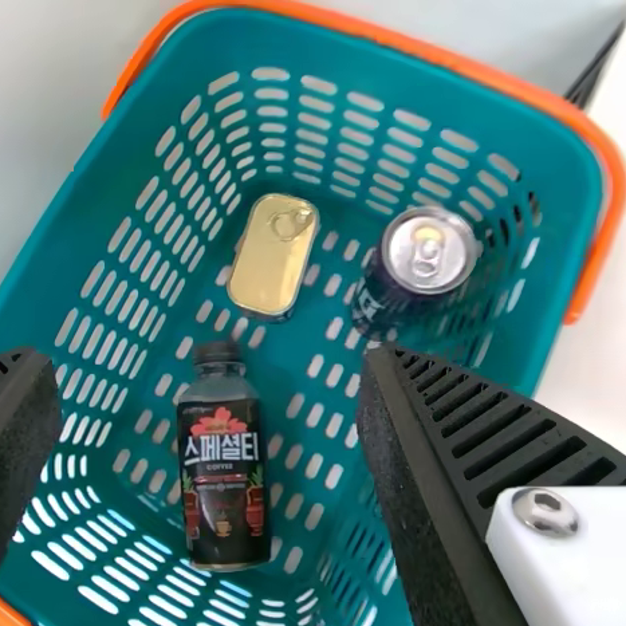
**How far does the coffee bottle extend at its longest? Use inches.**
6.2 in

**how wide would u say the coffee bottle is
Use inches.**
2.3 in

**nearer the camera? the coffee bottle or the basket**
the basket

